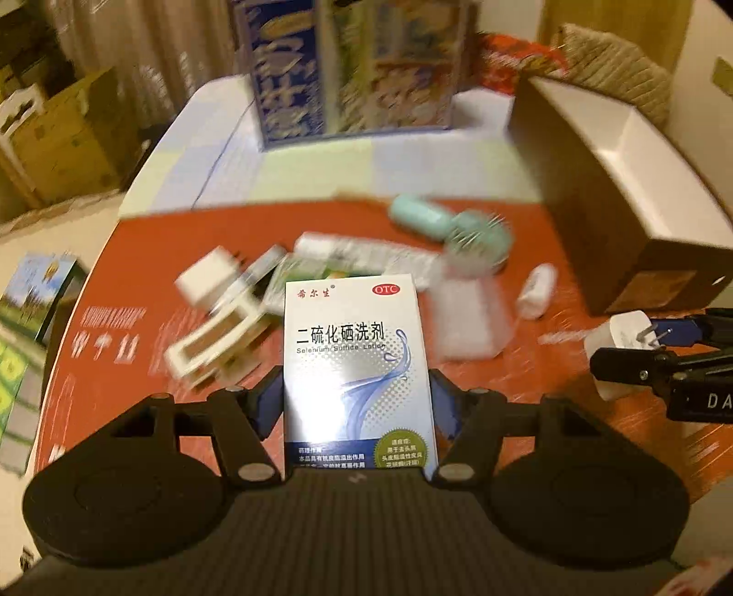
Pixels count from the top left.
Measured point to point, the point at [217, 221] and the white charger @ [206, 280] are 109 mm apart.
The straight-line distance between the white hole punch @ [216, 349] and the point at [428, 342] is 170 mm.
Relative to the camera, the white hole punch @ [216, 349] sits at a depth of 243 mm.
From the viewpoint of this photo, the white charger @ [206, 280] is 286 mm away.
